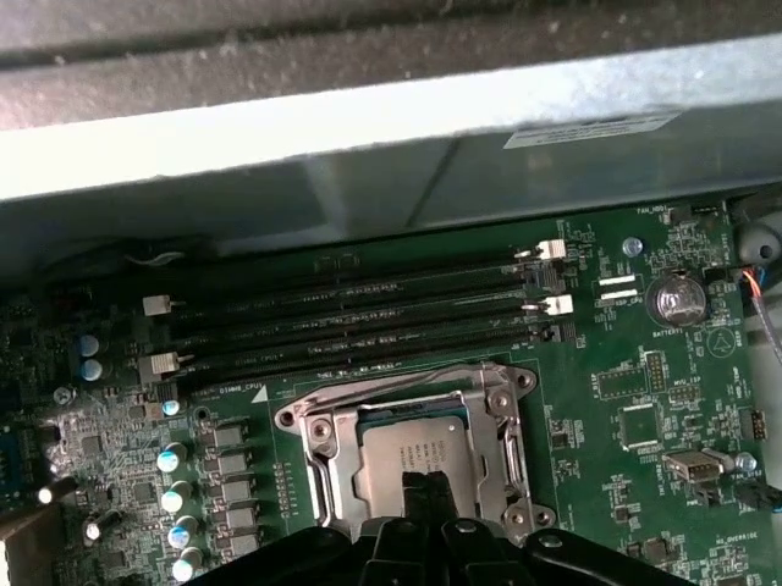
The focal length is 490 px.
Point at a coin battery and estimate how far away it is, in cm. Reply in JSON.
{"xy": [672, 297], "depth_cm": 19.1}
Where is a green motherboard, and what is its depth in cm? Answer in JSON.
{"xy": [635, 366], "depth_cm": 19.6}
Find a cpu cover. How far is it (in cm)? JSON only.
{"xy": [336, 459], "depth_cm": 18.2}
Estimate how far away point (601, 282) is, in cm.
19.5
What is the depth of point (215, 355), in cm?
18.4
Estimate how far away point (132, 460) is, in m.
0.184
